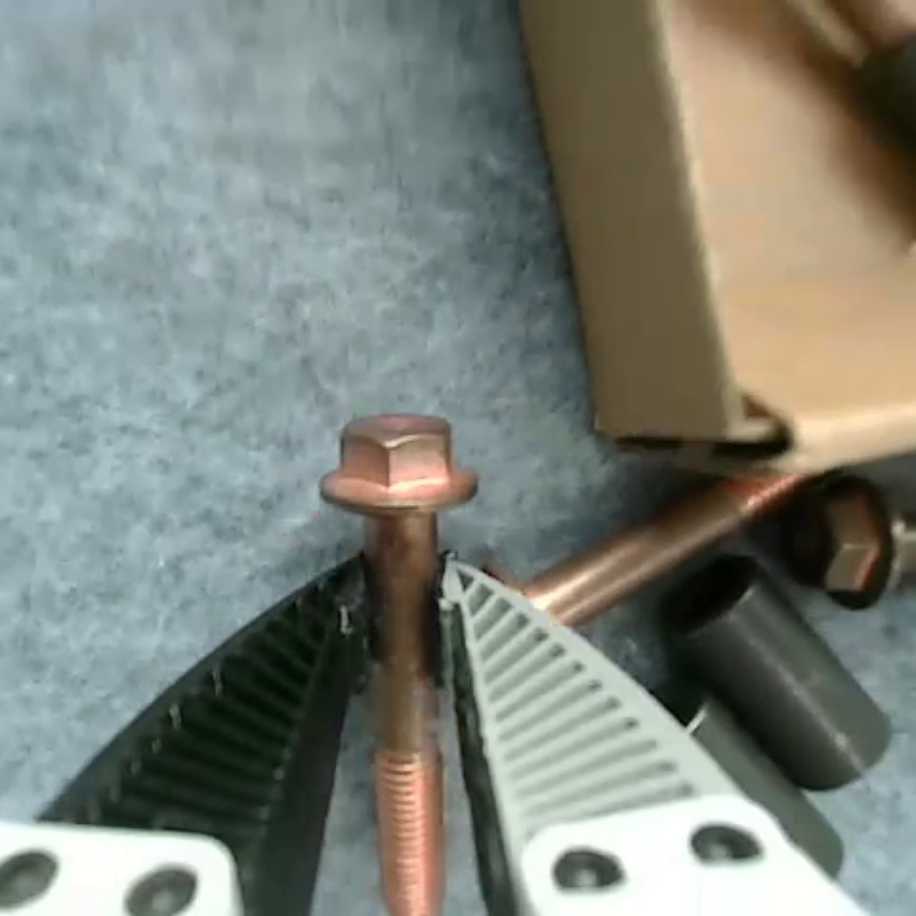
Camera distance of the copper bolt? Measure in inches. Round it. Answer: 4
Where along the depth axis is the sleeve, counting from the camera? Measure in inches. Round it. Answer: 5
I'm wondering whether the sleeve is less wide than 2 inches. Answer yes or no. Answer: Yes
